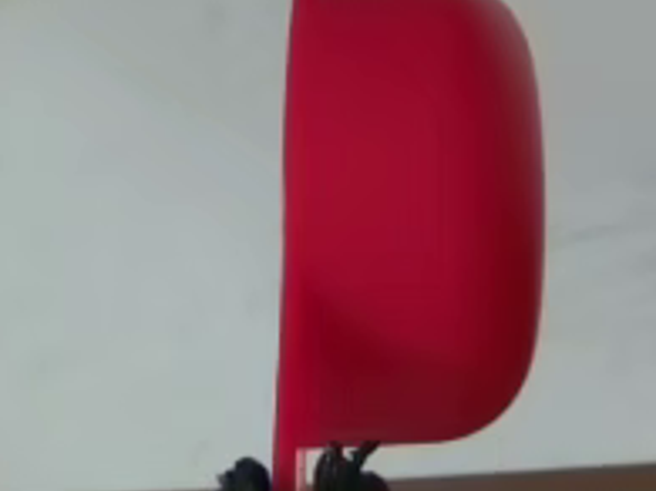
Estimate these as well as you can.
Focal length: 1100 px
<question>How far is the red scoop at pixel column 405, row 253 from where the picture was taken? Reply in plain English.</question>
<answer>The depth at the red scoop at pixel column 405, row 253 is 9.8 cm.</answer>
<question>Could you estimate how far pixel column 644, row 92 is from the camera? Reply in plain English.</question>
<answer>Seen from the camera, pixel column 644, row 92 lies at a depth of 39.0 cm.</answer>
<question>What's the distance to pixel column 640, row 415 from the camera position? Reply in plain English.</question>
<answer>Pixel column 640, row 415 is at a depth of 51.3 cm.</answer>
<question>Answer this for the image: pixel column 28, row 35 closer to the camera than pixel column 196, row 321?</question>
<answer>Yep.</answer>
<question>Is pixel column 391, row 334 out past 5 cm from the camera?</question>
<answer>Yep.</answer>
